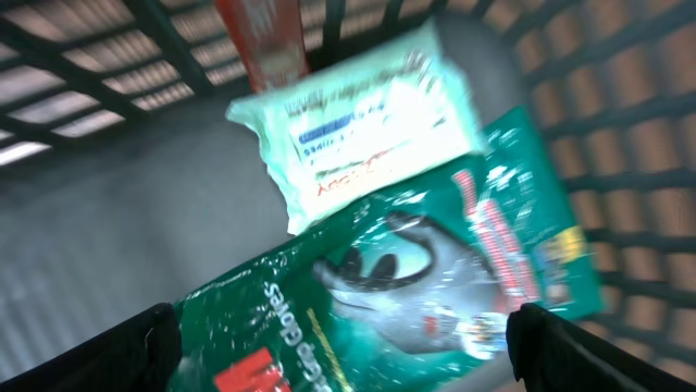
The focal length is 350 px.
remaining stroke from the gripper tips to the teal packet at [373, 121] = 11 centimeters
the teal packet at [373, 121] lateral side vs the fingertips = Right
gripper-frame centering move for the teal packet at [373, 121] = Right: 1 centimeter / up: 3 centimeters
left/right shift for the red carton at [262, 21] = Left: 3 centimeters
